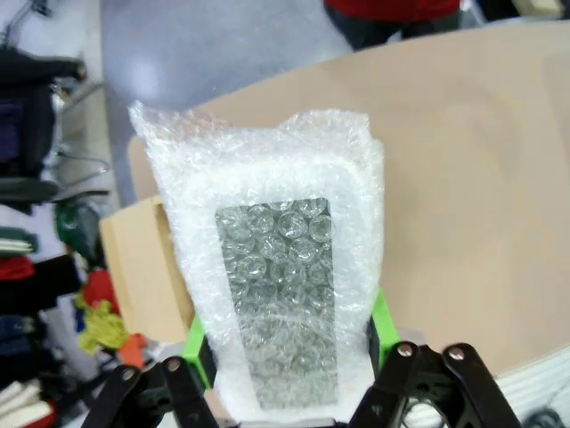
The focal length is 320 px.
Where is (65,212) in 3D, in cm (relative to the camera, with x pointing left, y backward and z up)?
(120.6, -147.8, 3.7)

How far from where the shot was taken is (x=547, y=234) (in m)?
0.413

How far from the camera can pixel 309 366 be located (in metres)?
0.125

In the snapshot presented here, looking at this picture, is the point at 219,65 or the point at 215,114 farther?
the point at 219,65

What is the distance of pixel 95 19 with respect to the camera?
1657mm

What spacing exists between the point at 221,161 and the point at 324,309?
6.4 cm

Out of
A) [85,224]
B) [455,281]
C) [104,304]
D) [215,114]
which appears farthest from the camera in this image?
[85,224]

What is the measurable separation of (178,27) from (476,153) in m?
1.709

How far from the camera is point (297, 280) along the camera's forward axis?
111 mm

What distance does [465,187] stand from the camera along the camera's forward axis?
1.461 ft

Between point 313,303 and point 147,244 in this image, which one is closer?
point 313,303

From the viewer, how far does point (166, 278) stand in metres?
0.476

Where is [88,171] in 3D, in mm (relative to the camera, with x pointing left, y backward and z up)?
(1189, -1678, 286)

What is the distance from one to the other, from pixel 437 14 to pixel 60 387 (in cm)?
294.0

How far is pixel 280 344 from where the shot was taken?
0.120 metres

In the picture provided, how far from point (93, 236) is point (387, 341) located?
1755 millimetres

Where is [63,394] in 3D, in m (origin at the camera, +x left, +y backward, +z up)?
(1.741, -1.824, -1.364)

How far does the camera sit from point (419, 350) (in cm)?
9.8

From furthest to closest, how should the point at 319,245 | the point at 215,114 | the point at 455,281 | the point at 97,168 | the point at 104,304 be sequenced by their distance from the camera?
the point at 97,168 > the point at 104,304 > the point at 215,114 > the point at 455,281 > the point at 319,245

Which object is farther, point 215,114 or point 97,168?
point 97,168

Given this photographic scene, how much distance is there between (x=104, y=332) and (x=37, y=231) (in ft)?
3.197

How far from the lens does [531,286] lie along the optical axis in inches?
16.74

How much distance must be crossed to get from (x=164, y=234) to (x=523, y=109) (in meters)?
0.618
